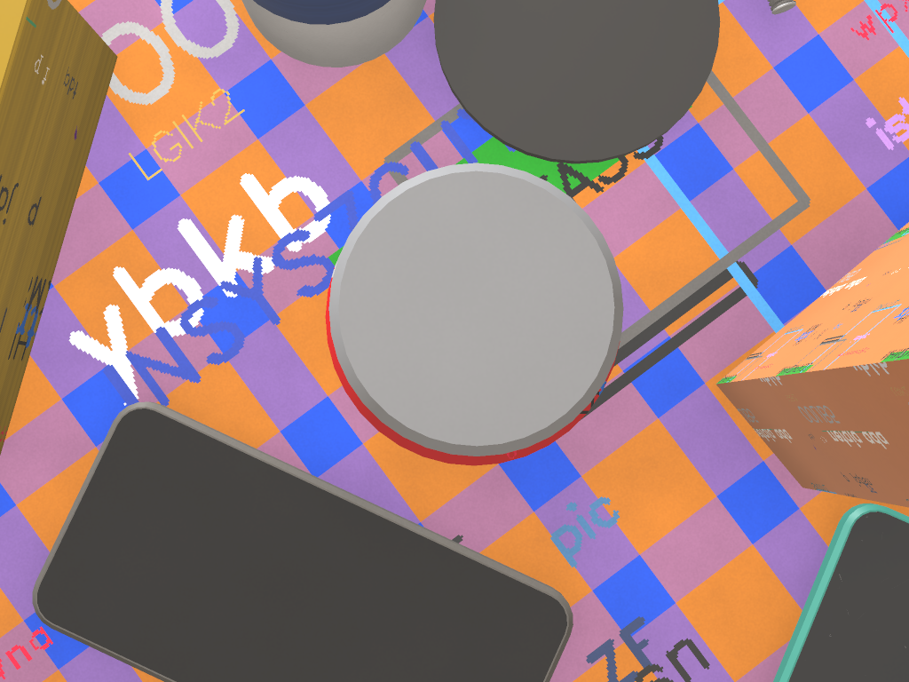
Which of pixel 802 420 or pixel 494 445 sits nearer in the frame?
pixel 494 445

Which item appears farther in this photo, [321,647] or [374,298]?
[321,647]

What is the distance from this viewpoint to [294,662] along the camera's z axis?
1.135 ft

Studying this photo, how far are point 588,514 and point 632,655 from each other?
4.4cm

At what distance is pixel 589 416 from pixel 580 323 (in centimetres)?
14.2

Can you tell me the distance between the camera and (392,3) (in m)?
0.331

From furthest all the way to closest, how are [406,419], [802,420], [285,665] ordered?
[285,665]
[802,420]
[406,419]

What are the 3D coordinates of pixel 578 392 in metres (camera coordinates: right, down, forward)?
(0.023, 0.010, 0.220)

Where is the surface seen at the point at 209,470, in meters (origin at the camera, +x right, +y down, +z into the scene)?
(-0.073, 0.039, 0.349)

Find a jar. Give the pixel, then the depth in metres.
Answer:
(474, 314), 0.221 metres

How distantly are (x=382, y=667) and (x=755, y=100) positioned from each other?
8.20 inches

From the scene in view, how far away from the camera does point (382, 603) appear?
1.140 ft

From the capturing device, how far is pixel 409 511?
357mm

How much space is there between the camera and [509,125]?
14.24 inches

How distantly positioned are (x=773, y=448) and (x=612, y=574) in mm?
62

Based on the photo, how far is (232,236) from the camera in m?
0.363

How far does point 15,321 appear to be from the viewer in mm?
340

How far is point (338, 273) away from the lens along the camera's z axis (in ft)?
0.730
